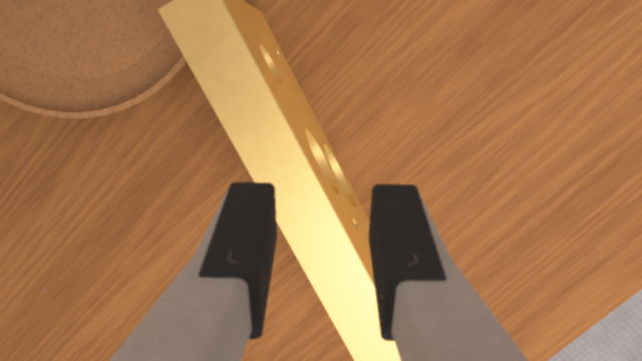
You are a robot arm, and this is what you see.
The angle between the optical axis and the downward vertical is 14 degrees.
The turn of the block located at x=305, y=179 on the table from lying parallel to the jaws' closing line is 62 degrees.
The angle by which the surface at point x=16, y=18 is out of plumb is 90 degrees.
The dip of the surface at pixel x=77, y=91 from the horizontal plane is 28 degrees.
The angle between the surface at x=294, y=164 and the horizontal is 0 degrees.
